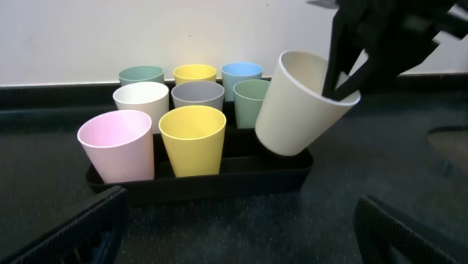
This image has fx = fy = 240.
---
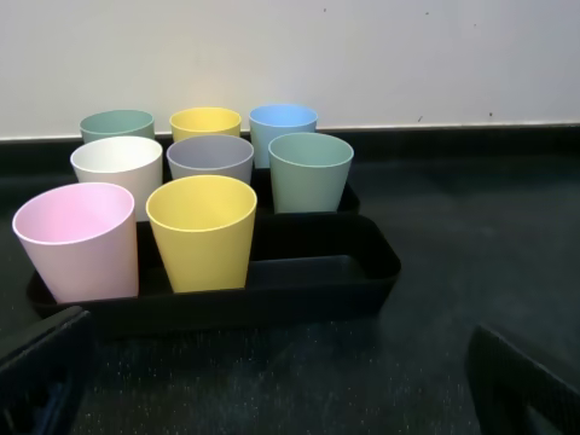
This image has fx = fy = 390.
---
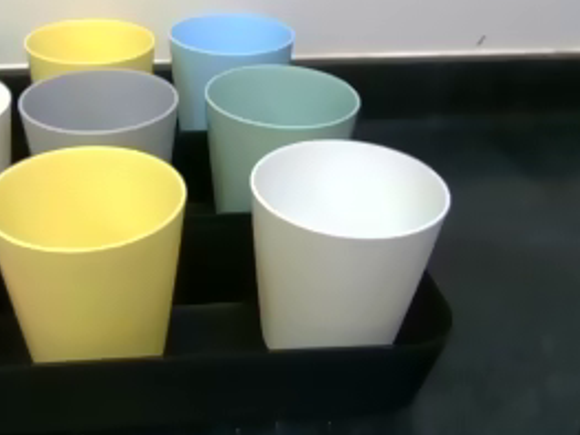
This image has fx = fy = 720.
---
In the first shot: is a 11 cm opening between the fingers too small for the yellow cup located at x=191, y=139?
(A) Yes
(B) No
B

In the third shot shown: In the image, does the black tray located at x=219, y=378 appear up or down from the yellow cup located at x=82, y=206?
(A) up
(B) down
B

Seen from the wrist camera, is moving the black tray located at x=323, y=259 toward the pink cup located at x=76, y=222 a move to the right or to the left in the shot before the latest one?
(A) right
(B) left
B

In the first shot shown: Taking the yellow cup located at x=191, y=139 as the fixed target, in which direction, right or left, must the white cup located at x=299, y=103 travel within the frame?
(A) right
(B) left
B

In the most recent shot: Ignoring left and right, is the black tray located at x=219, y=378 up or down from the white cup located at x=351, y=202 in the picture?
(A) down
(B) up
A

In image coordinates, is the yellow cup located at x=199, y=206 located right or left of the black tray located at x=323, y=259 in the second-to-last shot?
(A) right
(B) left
B

